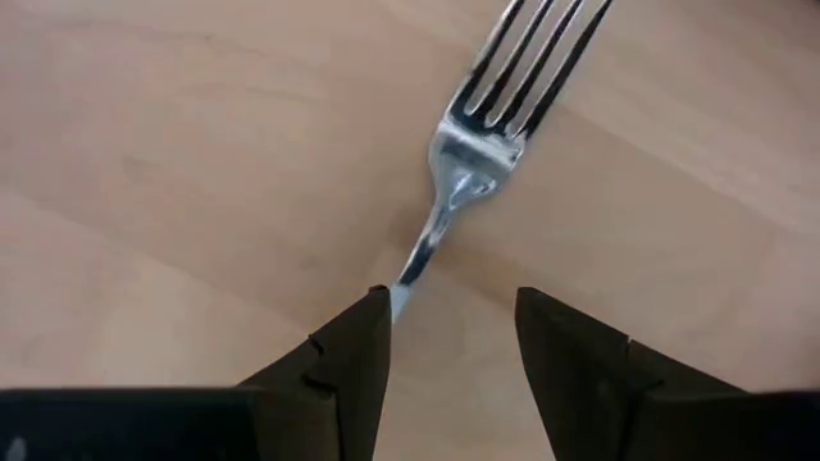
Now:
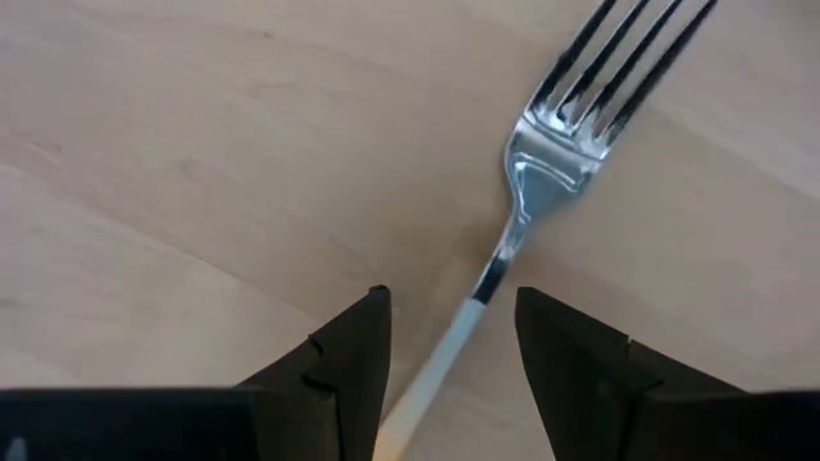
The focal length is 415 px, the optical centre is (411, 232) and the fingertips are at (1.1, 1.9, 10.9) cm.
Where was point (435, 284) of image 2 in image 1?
[369, 269]
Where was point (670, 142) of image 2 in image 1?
[580, 136]
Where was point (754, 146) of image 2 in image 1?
[653, 140]
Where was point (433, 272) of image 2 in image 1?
[368, 258]
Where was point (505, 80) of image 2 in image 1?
[425, 79]
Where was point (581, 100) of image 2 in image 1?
[497, 101]
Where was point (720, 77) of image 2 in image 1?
[619, 76]
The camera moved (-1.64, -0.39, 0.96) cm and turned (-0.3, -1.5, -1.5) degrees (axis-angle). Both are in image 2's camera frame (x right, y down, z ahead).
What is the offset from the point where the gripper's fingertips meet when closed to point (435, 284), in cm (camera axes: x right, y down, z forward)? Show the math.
Same point in image 1: (369, 269)
Lens distortion: small
Without the rotation = (369, 269) rotated by (0.3, 1.5, 1.5) degrees = (379, 266)
Parallax in x = 379 - 435 = -56 px
Pixels from centre = 379 - 411 = -32 px
Depth = (focal length × move right - pixels from centre × move ahead) / parallax = (415 × (-1.64) - (-32) × 0.96) / (-56) = (-680.6 - (-30.72)) / (-56) = -649.88 / (-56) = 11.6 cm
Right of the camera = (x - centre x) × depth / focal length = (435 - 411) × 11.6 / 415 = 0.7 cm
Down from the camera = (y - centre y) × depth / focal length = (284 - 232) × 11.6 / 415 = 1.5 cm
Offset = (right, down, depth) - fingertips = (0.7, 1.5, 11.6) - (1.1, 1.9, 10.9) = (-0.4, -0.4, 0.7) cm
Between the fingers? maybe
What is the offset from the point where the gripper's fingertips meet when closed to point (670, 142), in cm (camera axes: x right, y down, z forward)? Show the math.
Same point in image 1: (580, 136)
Lens distortion: small
Without the rotation = (580, 136) rotated by (0.3, 1.5, 1.5) degrees = (596, 137)
Parallax in x = 596 - 670 = -74 px
Pixels from centre = 596 - 411 = 185 px
Depth = (focal length × move right - pixels from centre × move ahead) / parallax = (415 × (-1.64) - 185 × 0.96) / (-74) = (-680.6 - 177.6) / (-74) = -858.2 / (-74) = 11.6 cm
Right of the camera = (x - centre x) × depth / focal length = (670 - 411) × 11.6 / 415 = 7.2 cm
Down from the camera = (y - centre y) × depth / focal length = (142 - 232) × 11.6 / 415 = -2.5 cm
Offset = (right, down, depth) - fingertips = (7.2, -2.5, 11.6) - (1.1, 1.9, 10.9) = (6.1, -4.4, 0.7) cm
Between the fingers? no
